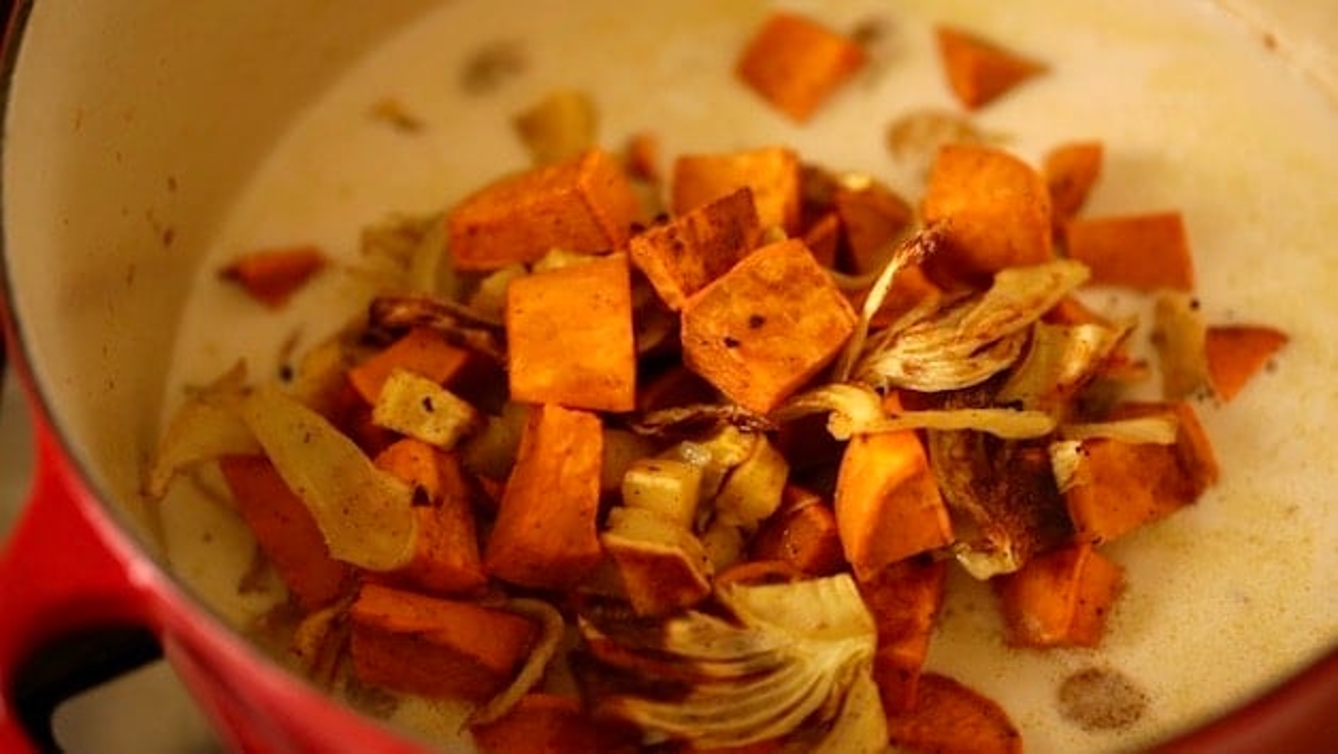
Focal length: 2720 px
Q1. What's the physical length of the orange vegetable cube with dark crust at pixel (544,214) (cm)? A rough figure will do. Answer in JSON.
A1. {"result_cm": 3}

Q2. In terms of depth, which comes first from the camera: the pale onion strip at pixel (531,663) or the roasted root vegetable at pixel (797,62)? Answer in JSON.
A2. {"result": "pale onion strip"}

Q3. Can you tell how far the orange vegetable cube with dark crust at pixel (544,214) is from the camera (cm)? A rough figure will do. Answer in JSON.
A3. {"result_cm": 48}

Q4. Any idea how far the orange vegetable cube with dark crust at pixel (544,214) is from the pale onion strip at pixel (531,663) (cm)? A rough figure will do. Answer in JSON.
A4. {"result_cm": 9}

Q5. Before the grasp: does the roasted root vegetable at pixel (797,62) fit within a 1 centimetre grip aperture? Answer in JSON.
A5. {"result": false}

